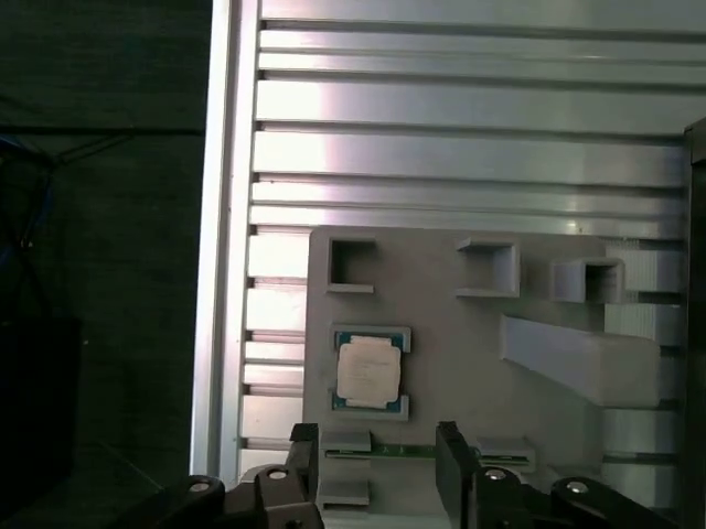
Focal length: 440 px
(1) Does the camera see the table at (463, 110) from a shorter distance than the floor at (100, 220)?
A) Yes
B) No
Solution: A
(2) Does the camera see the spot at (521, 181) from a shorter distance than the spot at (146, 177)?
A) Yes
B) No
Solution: A
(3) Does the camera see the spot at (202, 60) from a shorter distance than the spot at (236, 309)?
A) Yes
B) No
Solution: B
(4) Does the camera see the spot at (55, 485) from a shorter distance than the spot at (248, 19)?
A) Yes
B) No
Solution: B
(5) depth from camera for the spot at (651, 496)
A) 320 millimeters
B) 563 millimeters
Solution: A
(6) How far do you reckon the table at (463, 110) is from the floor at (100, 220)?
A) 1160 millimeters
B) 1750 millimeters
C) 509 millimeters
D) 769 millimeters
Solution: A
